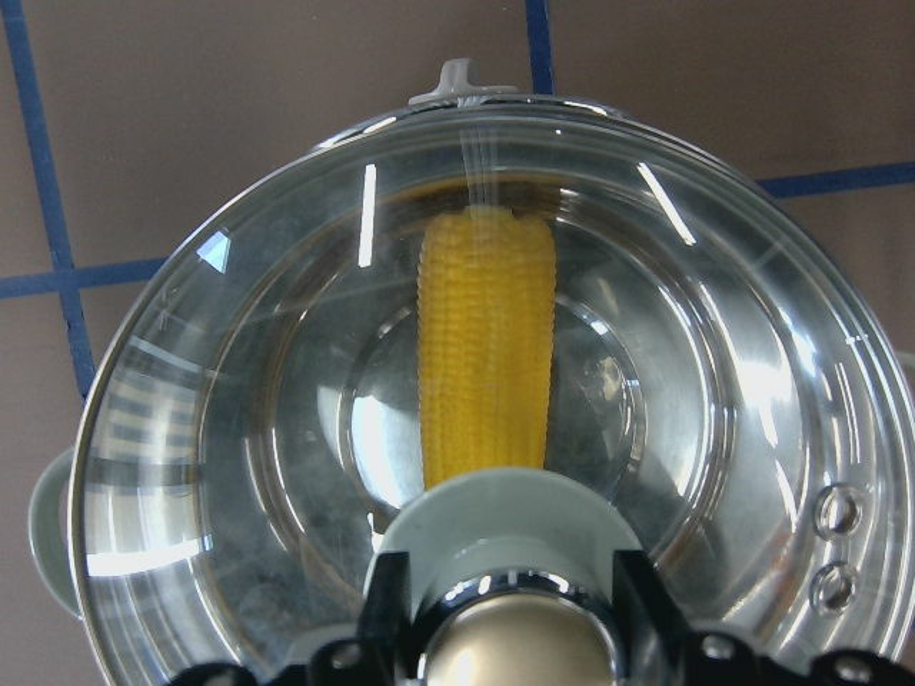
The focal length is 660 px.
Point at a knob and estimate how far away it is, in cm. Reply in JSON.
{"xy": [501, 660], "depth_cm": 12.7}
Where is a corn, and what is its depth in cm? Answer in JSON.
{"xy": [486, 343], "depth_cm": 23.3}
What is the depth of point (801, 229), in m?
0.19
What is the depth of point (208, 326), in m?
0.20
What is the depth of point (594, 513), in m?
0.16
